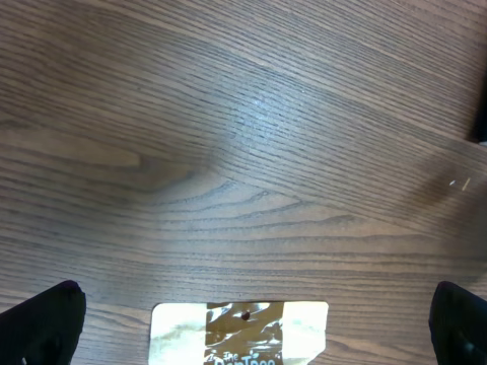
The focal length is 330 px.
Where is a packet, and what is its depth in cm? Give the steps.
Location: (261, 333)
Edges: (150, 333), (324, 333)
Size in pixels = 324 - 150 = 174 px
Actual size: about 16.0 cm
Distance = focal length * actual size / size in pixels = 330 * 16.0 / 174 = 30.3 cm
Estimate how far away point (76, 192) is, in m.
0.235
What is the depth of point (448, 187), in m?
0.314
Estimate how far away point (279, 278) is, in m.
0.292
